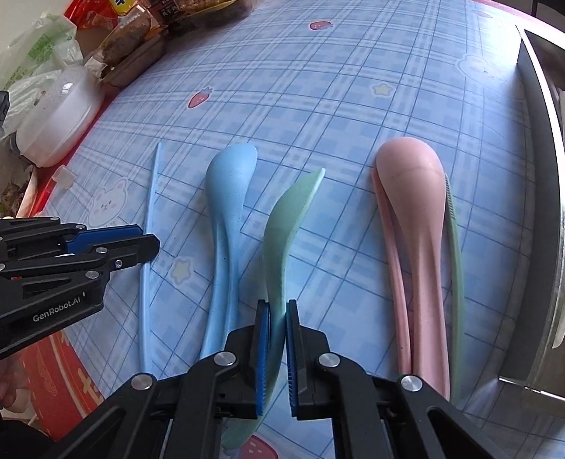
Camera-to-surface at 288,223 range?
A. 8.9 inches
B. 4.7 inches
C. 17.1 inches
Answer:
B.
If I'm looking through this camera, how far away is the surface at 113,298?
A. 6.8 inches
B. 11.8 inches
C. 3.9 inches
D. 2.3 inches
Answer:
A.
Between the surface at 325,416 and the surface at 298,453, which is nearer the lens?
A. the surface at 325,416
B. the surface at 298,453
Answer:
A.
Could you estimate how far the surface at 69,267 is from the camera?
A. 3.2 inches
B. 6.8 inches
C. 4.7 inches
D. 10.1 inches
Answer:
A.
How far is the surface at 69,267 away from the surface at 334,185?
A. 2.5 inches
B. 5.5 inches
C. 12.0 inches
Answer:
B.
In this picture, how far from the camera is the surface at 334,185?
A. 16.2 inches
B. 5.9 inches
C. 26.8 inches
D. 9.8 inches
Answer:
B.
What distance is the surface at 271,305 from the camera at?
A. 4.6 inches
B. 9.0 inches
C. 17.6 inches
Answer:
A.
